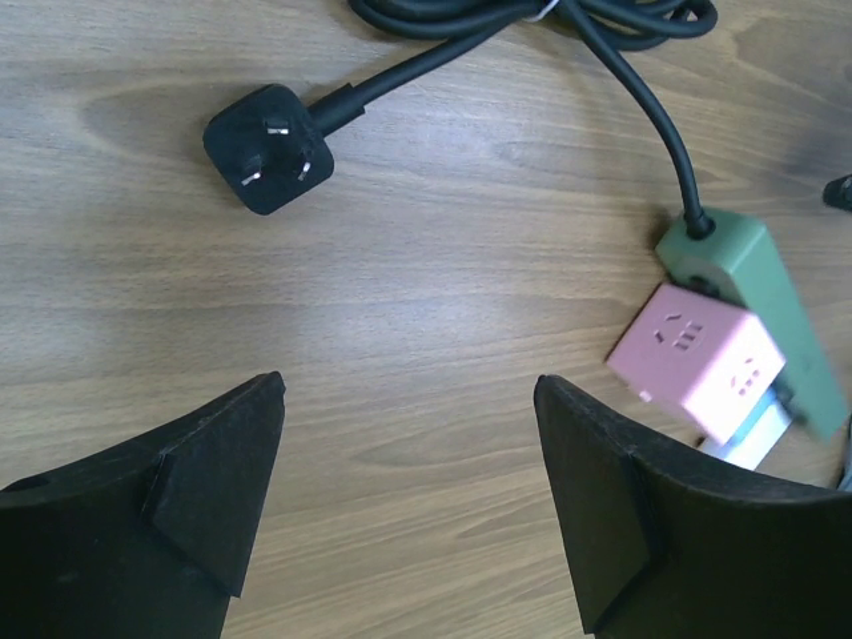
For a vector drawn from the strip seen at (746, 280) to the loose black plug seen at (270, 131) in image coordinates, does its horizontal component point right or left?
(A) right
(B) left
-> B
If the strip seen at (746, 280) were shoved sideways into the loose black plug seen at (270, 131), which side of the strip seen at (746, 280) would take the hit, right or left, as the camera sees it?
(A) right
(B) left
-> B
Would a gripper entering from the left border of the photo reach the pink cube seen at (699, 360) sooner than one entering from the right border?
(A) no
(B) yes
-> A
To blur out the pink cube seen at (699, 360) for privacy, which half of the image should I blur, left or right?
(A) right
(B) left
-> A
